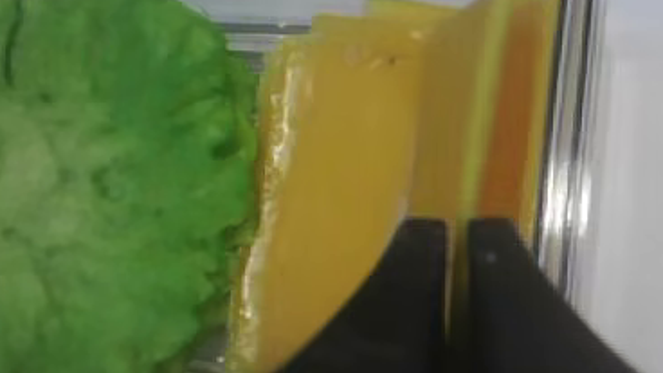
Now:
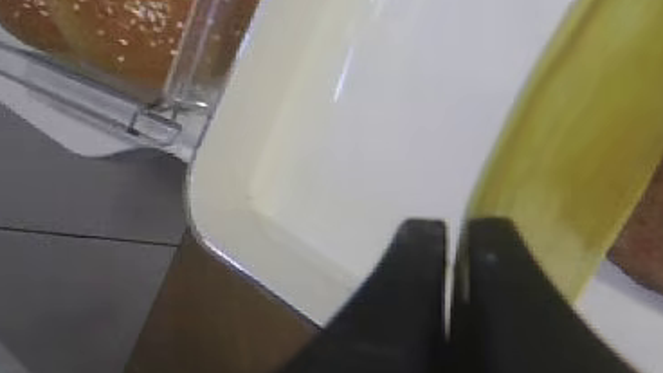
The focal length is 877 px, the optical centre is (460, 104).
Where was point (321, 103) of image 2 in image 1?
out of view
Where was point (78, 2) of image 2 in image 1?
out of view
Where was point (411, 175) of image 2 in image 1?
out of view
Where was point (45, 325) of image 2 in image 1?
out of view
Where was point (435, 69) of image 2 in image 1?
out of view
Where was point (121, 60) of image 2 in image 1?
out of view
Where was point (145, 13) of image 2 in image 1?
out of view
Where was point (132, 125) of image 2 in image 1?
out of view
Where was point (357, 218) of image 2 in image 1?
out of view
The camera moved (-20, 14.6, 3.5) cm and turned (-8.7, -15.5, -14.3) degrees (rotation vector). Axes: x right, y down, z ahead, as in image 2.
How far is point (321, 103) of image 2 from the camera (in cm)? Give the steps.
In image 1: out of view, so can't triangulate
Depth ≈ 34.5 cm
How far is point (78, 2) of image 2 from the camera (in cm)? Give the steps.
In image 1: out of view, so can't triangulate
Depth ≈ 34.7 cm
